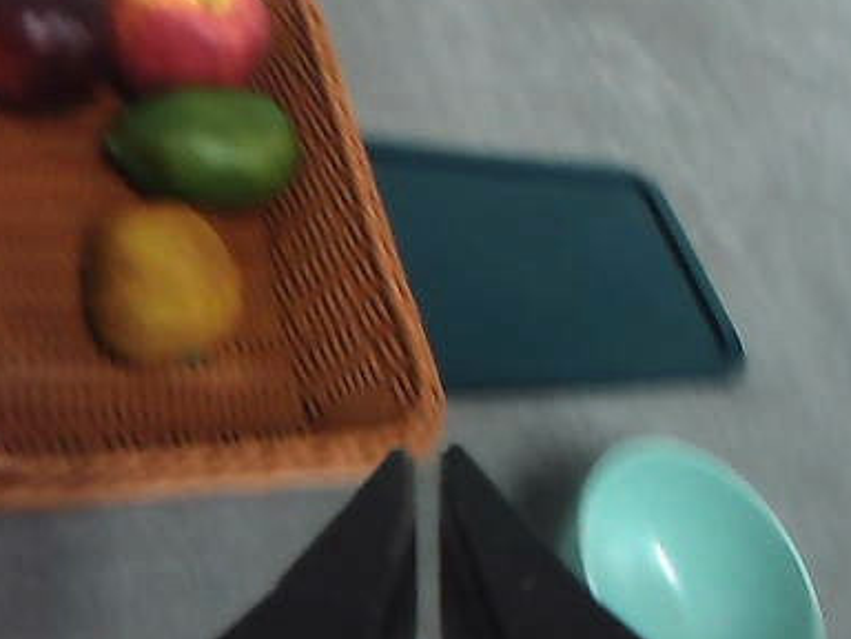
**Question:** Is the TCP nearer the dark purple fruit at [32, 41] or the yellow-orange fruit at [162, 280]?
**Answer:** the yellow-orange fruit

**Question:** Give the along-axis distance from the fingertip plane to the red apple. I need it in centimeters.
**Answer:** 34.5 centimeters

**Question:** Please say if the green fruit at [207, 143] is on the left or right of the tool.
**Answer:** left

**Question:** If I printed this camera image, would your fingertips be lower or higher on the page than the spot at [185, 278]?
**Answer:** lower

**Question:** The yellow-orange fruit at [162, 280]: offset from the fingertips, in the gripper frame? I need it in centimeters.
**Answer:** left by 10.1 centimeters, down by 7.7 centimeters, forward by 24.3 centimeters

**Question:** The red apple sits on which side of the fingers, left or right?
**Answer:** left

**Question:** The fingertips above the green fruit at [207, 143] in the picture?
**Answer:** no

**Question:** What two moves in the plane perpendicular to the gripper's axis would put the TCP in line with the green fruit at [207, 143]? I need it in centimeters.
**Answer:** left by 9.6 centimeters, down by 4.2 centimeters

